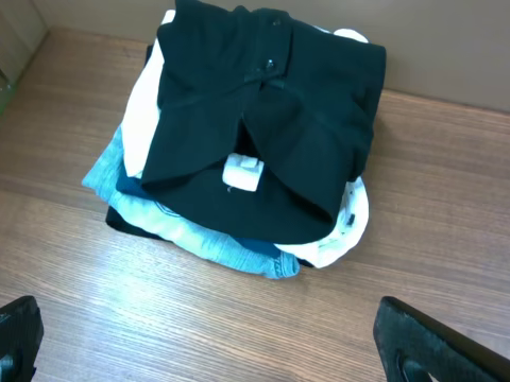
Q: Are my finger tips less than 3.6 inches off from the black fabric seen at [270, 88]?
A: No.
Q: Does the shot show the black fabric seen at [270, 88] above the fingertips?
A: Yes.
